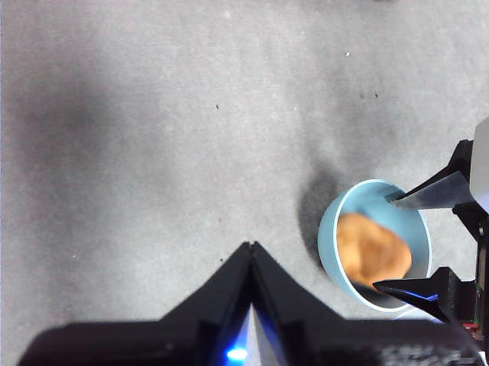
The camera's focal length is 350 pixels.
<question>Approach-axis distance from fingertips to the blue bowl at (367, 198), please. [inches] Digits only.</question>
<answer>8.8</answer>
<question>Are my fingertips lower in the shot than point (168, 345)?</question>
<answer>no</answer>
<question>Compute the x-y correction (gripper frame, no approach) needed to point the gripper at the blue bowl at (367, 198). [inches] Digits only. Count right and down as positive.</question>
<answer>(+4.7, +2.7)</answer>
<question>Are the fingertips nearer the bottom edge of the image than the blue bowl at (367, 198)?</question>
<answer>yes</answer>
